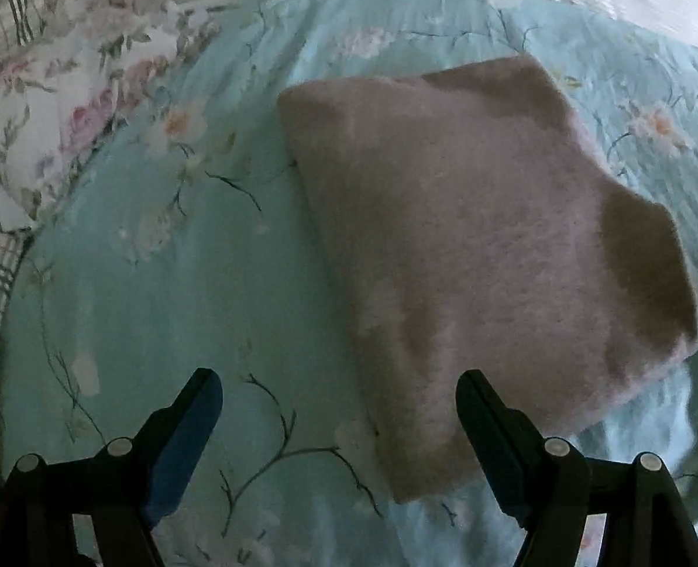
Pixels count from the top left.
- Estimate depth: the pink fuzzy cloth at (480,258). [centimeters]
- About 19.4 cm.
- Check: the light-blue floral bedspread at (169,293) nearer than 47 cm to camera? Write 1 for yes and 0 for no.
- 1
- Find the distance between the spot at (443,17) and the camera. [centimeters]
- About 37.3 cm.
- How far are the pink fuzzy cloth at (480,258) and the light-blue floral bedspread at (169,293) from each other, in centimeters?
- About 22.5 cm.
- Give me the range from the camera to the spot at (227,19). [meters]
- About 0.431 m.
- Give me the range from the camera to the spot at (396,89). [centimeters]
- About 27.4 cm.
